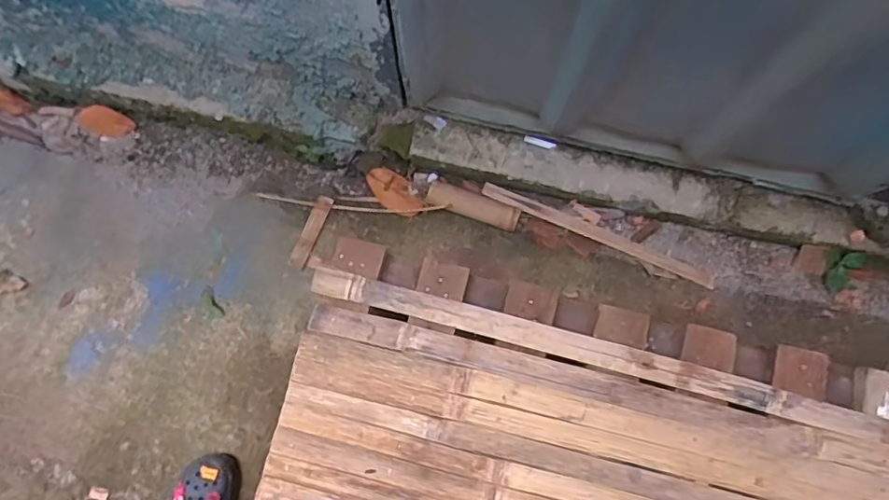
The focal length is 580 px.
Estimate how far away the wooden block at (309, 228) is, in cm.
114.6
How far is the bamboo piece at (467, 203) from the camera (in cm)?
113.6
